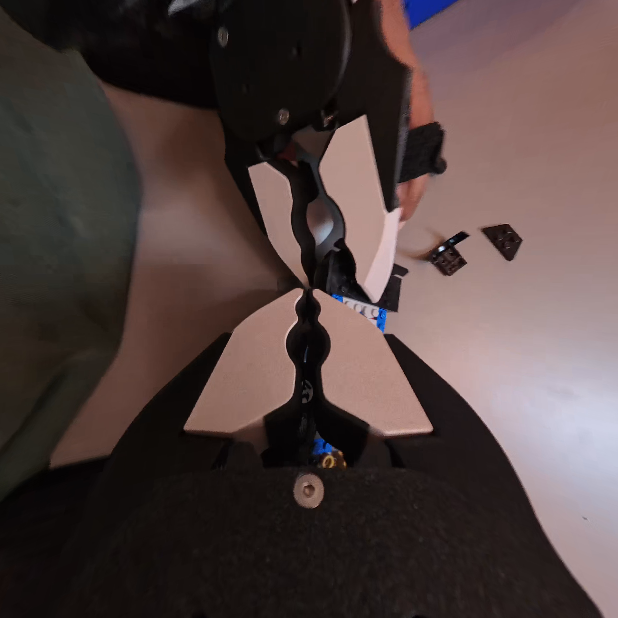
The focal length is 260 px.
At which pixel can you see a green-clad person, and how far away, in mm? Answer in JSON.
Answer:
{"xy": [50, 234], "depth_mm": 160}

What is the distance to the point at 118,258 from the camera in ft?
0.664

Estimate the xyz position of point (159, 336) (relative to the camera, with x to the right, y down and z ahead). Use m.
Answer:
(-0.124, 0.023, 0.215)

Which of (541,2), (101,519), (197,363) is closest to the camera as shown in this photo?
(101,519)

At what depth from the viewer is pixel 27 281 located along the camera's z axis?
0.482 ft

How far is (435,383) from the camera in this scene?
76 millimetres

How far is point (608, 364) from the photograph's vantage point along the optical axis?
18.1 centimetres

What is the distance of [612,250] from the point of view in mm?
187

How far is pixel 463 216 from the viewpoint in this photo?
0.653 feet

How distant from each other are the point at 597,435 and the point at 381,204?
220 millimetres

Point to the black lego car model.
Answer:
[307,394]

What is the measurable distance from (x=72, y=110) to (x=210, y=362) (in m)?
0.213

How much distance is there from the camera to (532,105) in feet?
0.658

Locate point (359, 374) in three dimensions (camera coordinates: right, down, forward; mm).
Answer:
(15, 20, 79)

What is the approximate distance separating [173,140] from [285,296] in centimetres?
21.1

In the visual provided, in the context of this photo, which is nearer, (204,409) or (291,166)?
(204,409)

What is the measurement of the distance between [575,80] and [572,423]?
257 millimetres

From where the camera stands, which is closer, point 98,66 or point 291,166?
point 291,166

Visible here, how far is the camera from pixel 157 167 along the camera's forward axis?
228mm
